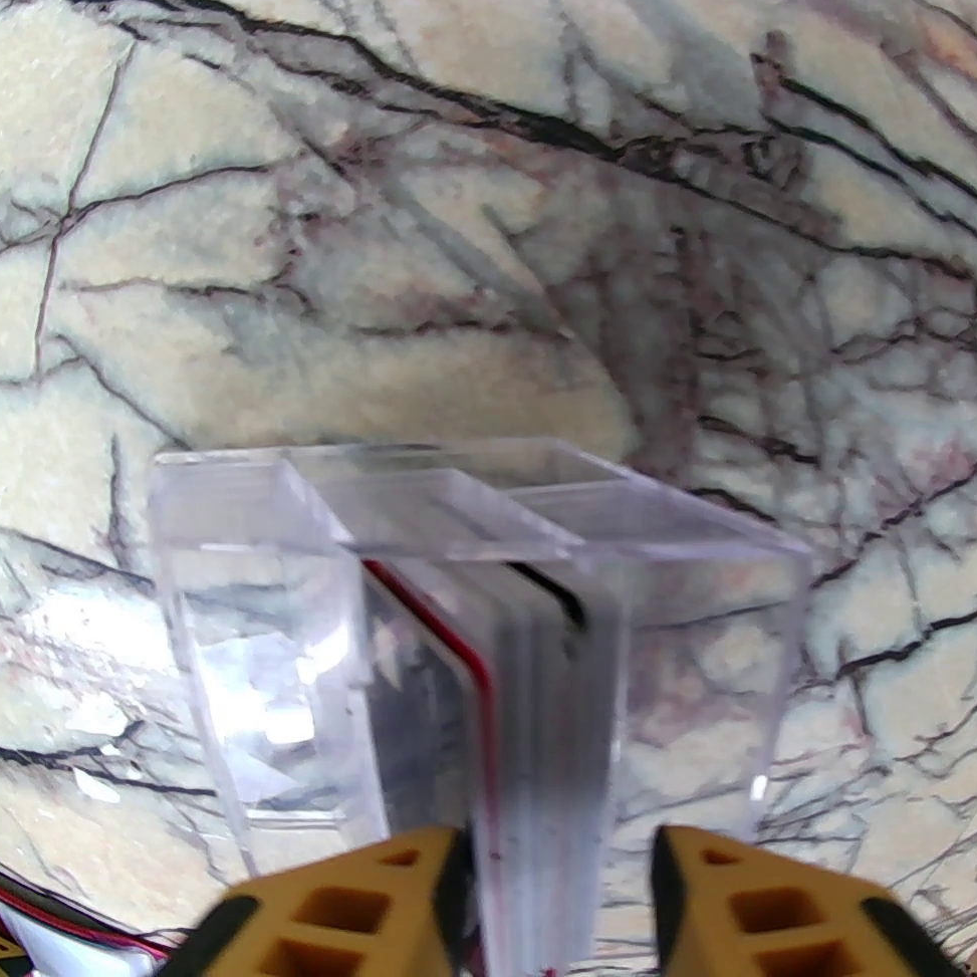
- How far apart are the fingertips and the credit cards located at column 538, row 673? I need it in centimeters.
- Roughly 2.5 cm.
